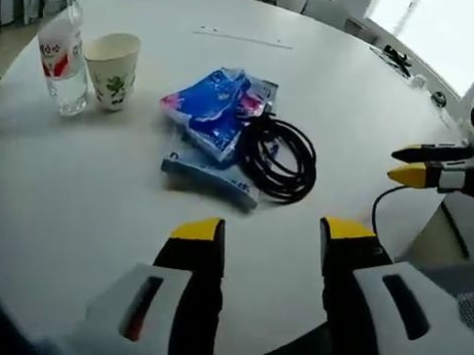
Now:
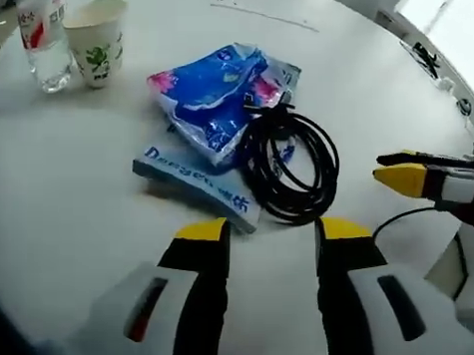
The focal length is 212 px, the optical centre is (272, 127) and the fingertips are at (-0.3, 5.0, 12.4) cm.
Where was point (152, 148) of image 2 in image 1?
[172, 152]
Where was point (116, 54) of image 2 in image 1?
[130, 81]
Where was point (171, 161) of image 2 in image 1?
[189, 161]
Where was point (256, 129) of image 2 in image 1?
[248, 133]
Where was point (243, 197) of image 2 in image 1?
[245, 183]
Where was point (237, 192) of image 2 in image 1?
[240, 180]
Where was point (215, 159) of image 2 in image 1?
[220, 157]
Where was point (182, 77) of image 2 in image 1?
[186, 98]
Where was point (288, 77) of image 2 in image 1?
[268, 92]
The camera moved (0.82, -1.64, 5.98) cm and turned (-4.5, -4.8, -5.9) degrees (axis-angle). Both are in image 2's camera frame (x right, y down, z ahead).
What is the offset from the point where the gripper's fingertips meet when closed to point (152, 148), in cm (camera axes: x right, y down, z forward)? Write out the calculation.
Match in image 1: (172, 152)
Lens distortion: too large to triangulate
Depth by eye ≈ 14.3 cm
Right of the camera ≈ -9.3 cm
Down from the camera ≈ 1.6 cm
Offset = (right, down, depth) - fingertips = (-9.3, 1.6, 14.3) - (-0.3, 5.0, 12.4) = (-9.0, -3.4, 1.9) cm
Is that point where the fingertips would close? no
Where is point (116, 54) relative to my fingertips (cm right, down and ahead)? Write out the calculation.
Match in image 1: (130, 81)
Lens distortion: too large to triangulate
Depth by eye ≈ 15.7 cm
Right of the camera ≈ -15.5 cm
Down from the camera ≈ -7.3 cm
Offset = (right, down, depth) - fingertips = (-15.5, -7.3, 15.7) - (-0.3, 5.0, 12.4) = (-15.2, -12.3, 3.3) cm
Is that point where the fingertips would close? no
